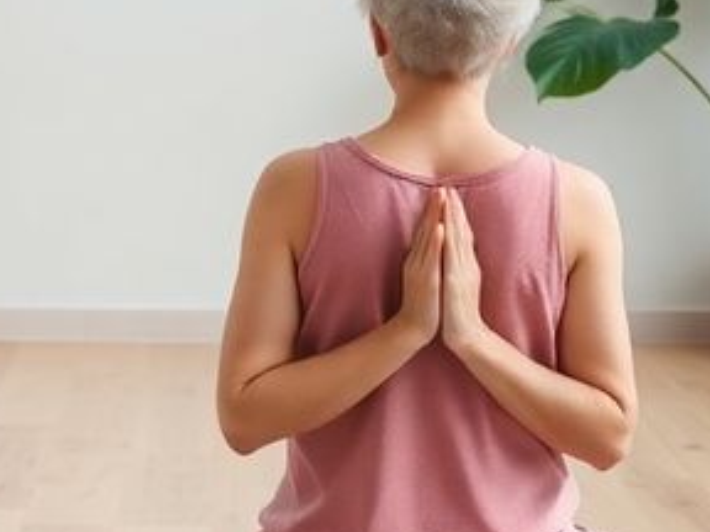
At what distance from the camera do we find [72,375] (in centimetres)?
476

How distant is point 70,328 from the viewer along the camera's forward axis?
5144 millimetres

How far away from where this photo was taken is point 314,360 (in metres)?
2.47

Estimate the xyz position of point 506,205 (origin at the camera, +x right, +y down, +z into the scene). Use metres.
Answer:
(0.15, -0.06, 2.49)

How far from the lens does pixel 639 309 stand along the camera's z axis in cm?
521

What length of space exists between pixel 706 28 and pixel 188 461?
1.71 metres

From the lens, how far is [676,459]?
4.08 meters

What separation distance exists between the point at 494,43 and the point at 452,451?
0.40 m

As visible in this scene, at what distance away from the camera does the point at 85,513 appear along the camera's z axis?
11.9 feet

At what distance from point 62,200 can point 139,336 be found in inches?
12.5

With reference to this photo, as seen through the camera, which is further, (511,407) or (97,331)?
(97,331)

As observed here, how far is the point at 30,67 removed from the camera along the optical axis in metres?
5.11

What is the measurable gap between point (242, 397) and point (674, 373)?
97.2 inches

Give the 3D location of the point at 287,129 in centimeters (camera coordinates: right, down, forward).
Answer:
(-14, -28, 514)

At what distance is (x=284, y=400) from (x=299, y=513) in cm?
14

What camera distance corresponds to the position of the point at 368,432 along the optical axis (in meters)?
2.49

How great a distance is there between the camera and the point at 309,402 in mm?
2452

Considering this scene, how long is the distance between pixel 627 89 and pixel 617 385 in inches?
106

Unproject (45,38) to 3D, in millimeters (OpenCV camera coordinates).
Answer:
(-624, -461, 5105)
